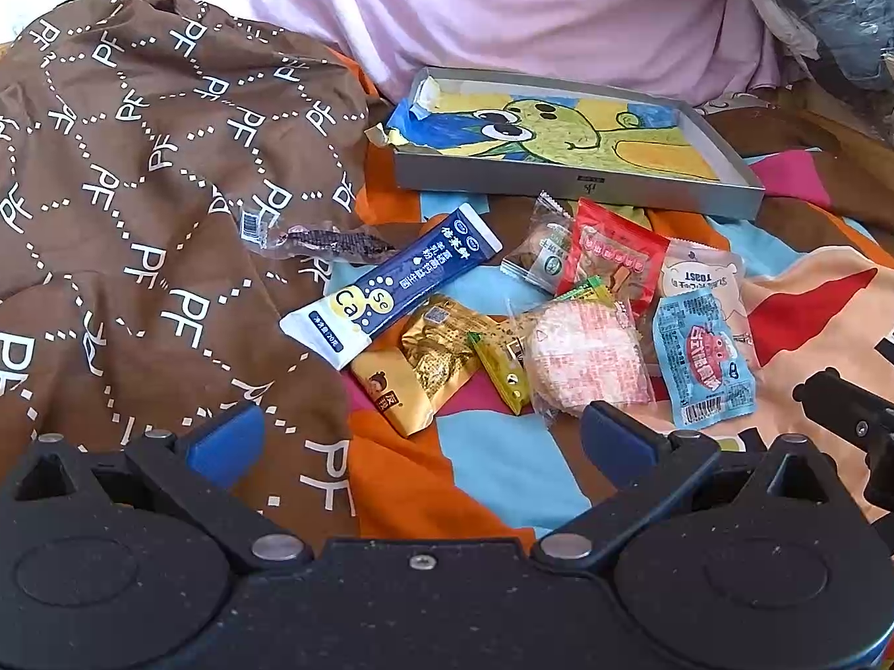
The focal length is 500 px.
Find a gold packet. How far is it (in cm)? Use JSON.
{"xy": [386, 375], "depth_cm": 28.1}
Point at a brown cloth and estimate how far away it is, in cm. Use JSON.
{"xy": [78, 286], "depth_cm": 22.8}
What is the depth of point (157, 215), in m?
0.314
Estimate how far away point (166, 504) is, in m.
0.072
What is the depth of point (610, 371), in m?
0.275
